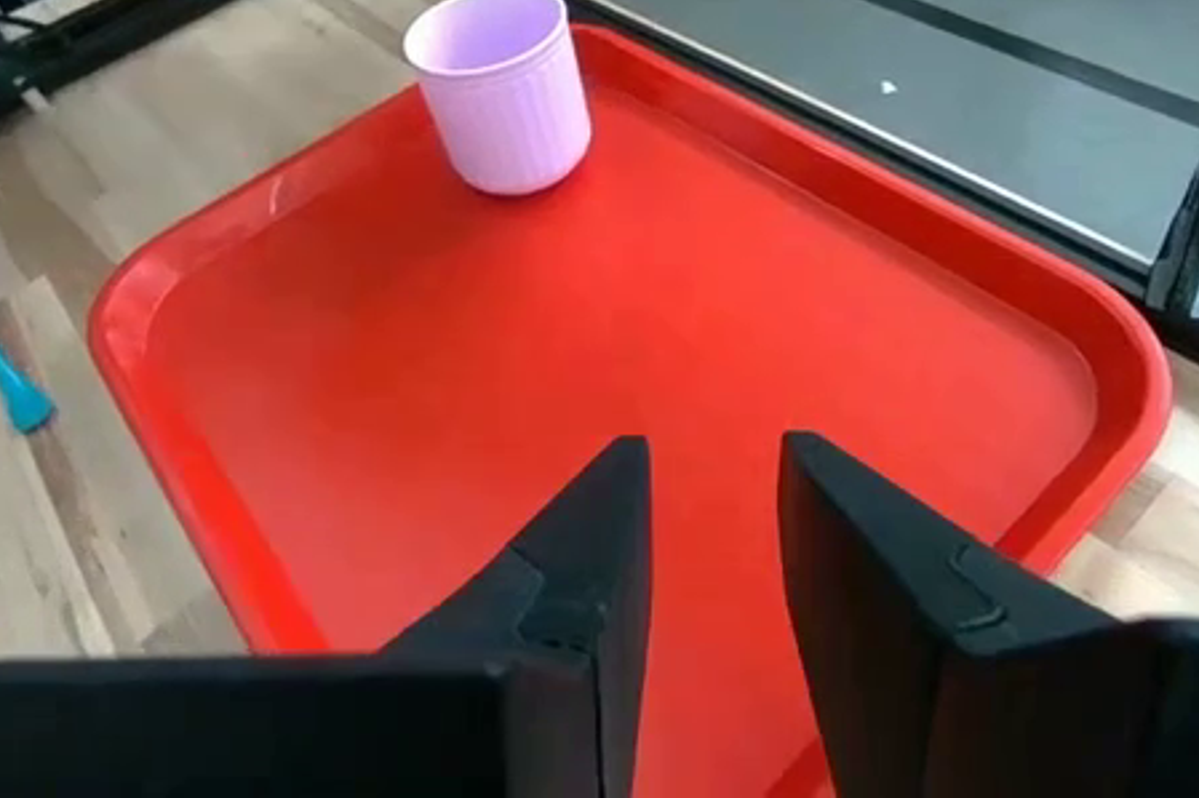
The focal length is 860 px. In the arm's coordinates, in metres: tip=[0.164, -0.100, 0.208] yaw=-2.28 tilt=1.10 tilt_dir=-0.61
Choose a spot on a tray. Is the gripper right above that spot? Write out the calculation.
Tray: at (383, 342)
Where the gripper would land: below the image
Gap right in the image ≈ -0.182 m
Gap up in the image ≈ 0.227 m
Image right, in the arm's axes = (cos(yaw), sin(yaw)) = (cos(-2.28), sin(-2.28)) = (-0.651, -0.759)
Image up, in the arm's axes = (-sin(yaw), cos(yaw)) = (0.759, -0.651)
Move = gap right × image right + gap up × image up = -0.182 × (-0.651, -0.759) + 0.227 × (0.759, -0.651) = (0.291, -0.010) m
Target = tip + move = (0.164, -0.100) + (0.291, -0.010) = (0.455, -0.110) m
Length of the move = √(0.291² + (-0.010)²) = 0.291 m
Lined up (within 0.02 m)? 0.291 ≥ 0.02, so no
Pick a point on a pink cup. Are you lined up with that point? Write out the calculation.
Pink cup: at (519, 100)
Where the gripper would land: below the image
Gap right in the image ≈ -0.096 m
Gap up in the image ≈ 0.315 m
Image right, in the arm's axes = (cos(yaw), sin(yaw)) = (cos(-2.28), sin(-2.28)) = (-0.651, -0.759)
Image up, in the arm's axes = (-sin(yaw), cos(yaw)) = (0.759, -0.651)
Move = gap right × image right + gap up × image up = -0.096 × (-0.651, -0.759) + 0.315 × (0.759, -0.651) = (0.302, -0.132) m
Target = tip + move = (0.164, -0.100) + (0.302, -0.132) = (0.466, -0.232) m
Length of the move = √(0.302² + (-0.132)²) = 0.330 m
Lined up (within 0.02 m)? 0.330 ≥ 0.02, so no
